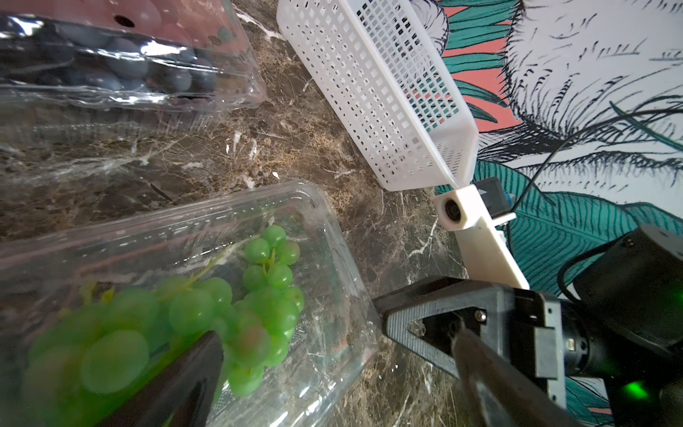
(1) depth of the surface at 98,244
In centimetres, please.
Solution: 14 centimetres
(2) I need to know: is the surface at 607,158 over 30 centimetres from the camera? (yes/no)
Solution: Yes
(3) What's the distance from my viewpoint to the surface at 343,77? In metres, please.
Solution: 0.29 metres
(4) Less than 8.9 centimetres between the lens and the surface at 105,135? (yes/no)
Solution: No
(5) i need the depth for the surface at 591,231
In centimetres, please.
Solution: 42 centimetres
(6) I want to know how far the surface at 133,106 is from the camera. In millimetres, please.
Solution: 131 millimetres
